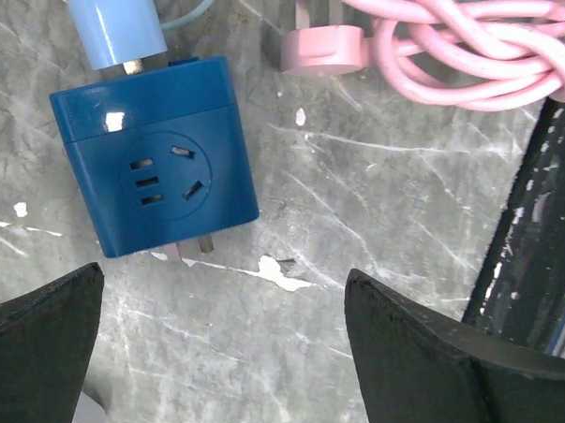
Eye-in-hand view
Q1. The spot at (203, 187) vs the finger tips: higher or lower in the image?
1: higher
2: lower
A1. 1

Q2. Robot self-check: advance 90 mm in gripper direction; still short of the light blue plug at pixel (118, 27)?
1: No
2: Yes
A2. 1

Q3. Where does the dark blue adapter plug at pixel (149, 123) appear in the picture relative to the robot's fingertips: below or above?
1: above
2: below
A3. 1

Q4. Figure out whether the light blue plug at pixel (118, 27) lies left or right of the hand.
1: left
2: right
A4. 1

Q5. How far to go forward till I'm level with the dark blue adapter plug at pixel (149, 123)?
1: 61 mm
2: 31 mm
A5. 2

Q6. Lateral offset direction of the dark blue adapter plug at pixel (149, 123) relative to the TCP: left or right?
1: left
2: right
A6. 1

